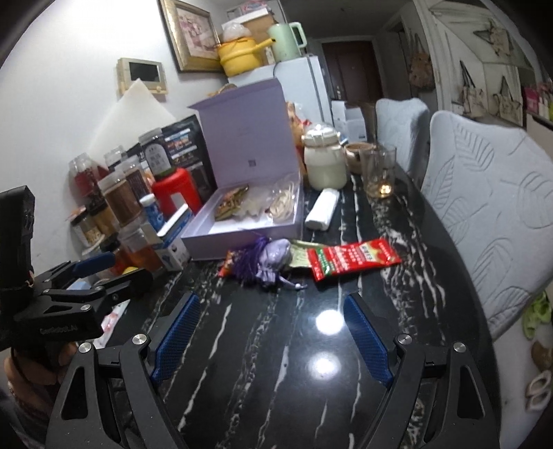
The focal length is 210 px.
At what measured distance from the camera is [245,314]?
0.278 m

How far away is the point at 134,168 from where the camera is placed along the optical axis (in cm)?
35.4

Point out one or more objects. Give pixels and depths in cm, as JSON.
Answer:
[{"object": "white roll", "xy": [321, 211], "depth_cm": 40.3}, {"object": "purple tassel pouch", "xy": [270, 259], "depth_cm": 30.1}, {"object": "open lilac box", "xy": [242, 238], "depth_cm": 35.6}, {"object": "long red packet", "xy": [353, 259], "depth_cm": 28.9}, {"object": "cereal packet", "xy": [232, 204], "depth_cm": 47.2}]

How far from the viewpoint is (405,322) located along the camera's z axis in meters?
0.203

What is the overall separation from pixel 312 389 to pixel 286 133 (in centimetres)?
48.1

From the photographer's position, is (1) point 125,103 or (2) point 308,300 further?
(1) point 125,103

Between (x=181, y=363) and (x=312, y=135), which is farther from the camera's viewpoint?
(x=312, y=135)

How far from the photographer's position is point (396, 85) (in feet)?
7.427

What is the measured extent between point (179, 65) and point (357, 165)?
2.750ft

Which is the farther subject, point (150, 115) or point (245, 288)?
point (150, 115)

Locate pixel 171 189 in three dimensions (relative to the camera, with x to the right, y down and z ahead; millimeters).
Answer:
(-222, -102, 423)

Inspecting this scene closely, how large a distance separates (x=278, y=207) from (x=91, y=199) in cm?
45.4

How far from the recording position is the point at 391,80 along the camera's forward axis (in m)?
2.327

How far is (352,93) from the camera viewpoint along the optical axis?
9.662 ft

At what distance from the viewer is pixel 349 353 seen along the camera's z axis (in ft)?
0.650

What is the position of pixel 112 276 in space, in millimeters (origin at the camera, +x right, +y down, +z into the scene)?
(-372, 96, 387)

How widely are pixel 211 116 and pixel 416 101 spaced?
2.279 feet

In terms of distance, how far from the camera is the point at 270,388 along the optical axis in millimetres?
187
